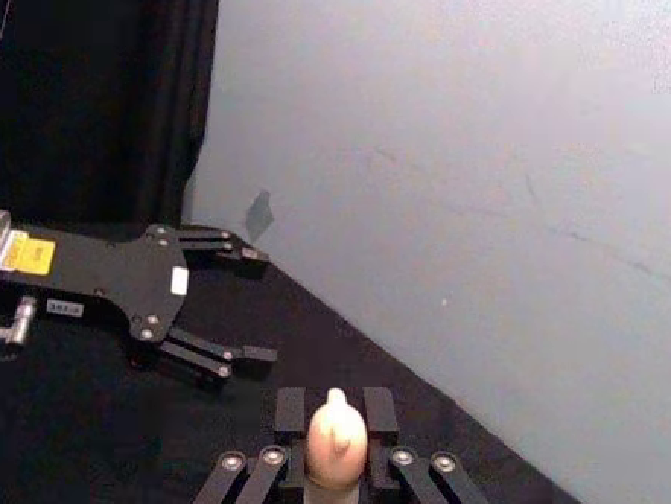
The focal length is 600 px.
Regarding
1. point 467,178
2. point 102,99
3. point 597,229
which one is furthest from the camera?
point 102,99

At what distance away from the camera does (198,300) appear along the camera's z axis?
623 mm

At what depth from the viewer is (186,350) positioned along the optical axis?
0.979ft

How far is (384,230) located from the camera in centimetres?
60.9

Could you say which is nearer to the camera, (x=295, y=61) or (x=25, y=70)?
(x=295, y=61)

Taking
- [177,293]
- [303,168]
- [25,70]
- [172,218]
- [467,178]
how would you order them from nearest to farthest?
[177,293]
[467,178]
[303,168]
[25,70]
[172,218]

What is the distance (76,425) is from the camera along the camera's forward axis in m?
0.394

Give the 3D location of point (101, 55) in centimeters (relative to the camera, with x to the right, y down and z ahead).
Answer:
(-34.7, -29.1, 85.3)

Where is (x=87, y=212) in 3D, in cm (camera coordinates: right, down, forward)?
(-39.2, -6.3, 92.6)

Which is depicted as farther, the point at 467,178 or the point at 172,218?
the point at 172,218

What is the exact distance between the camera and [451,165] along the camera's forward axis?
53.7 cm

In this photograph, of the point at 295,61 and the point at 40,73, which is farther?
the point at 40,73

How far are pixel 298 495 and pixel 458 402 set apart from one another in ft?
1.416

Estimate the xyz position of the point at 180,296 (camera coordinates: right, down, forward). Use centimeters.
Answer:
(-8.2, 2.3, 31.4)

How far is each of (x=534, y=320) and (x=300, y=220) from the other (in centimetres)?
33.2

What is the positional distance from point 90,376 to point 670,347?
1.328ft

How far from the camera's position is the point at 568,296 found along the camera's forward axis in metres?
0.454

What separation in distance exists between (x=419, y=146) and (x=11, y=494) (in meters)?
0.422

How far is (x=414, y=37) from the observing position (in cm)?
56.7

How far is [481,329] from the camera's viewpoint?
0.519 meters

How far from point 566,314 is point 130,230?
1.786 feet

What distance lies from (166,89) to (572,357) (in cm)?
68.3

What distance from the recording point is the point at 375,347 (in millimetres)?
601
